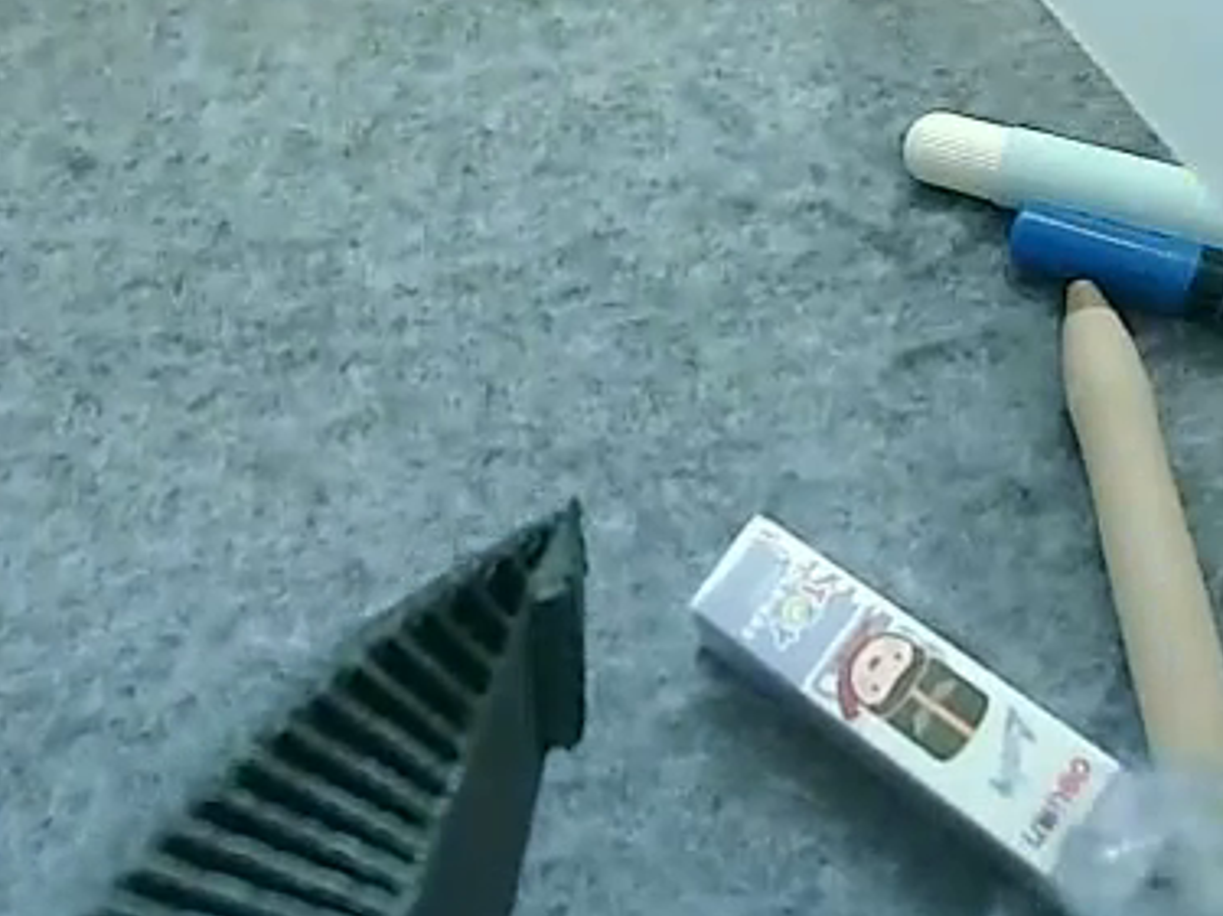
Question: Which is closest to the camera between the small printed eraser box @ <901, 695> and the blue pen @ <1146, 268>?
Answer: the small printed eraser box

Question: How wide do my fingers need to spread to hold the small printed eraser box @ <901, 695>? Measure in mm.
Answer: 17 millimeters

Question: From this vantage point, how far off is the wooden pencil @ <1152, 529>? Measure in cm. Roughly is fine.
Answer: 19 centimeters

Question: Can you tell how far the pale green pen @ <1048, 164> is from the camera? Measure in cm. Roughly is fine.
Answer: 22 centimeters

